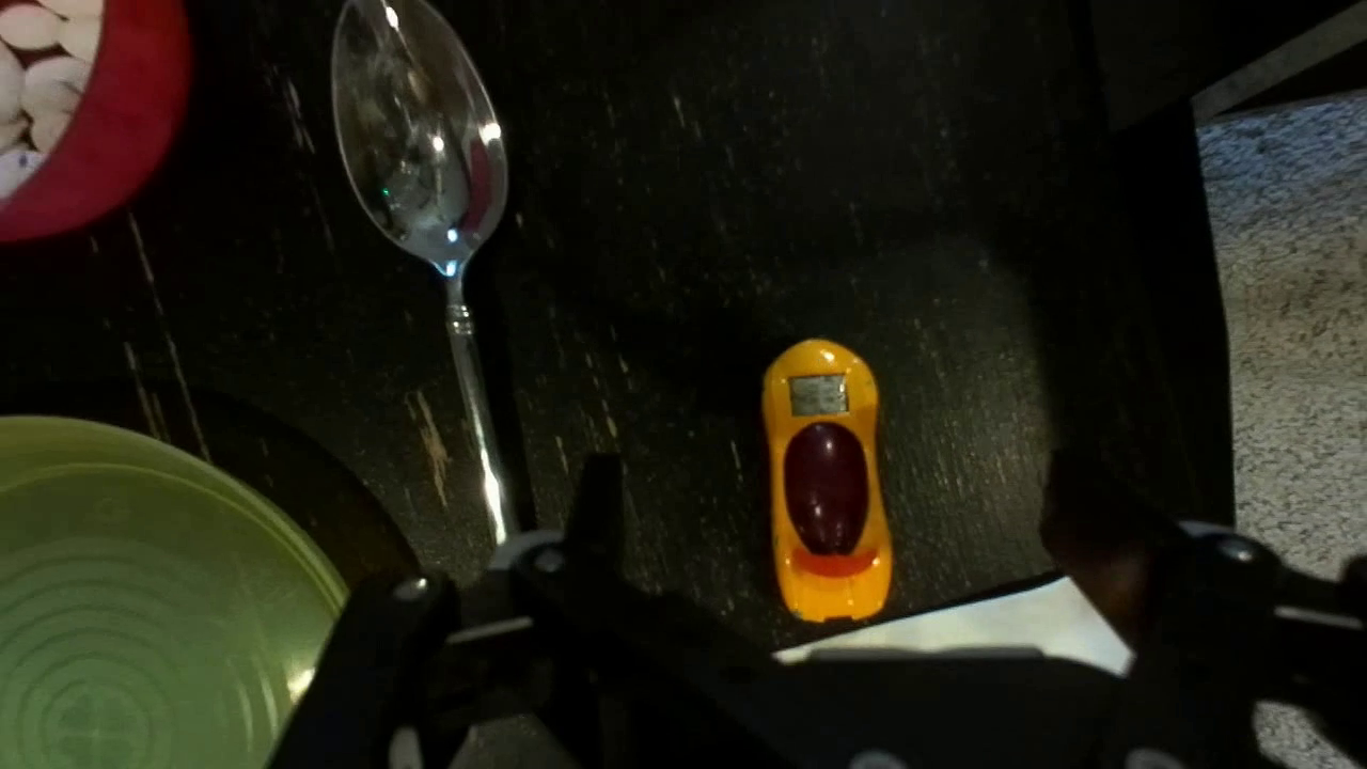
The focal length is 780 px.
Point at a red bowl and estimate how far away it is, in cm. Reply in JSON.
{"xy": [119, 151], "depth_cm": 20.1}
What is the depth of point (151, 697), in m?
0.23
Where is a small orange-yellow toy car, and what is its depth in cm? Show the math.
Pixel: (830, 581)
Endpoints: (814, 340), (839, 620)
Apparent size = √((839 - 814)² + (620 - 340)²) = 281 px
Physical size ≈ 7.3 cm
Distance from the camera = focal length · physical size / apparent size = 780 · 7.3 / 281 = 20.3 cm
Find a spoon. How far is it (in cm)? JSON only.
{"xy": [422, 139], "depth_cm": 20.5}
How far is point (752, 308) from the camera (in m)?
0.21
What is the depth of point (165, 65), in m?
0.21
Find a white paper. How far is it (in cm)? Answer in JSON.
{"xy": [983, 625], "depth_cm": 21.7}
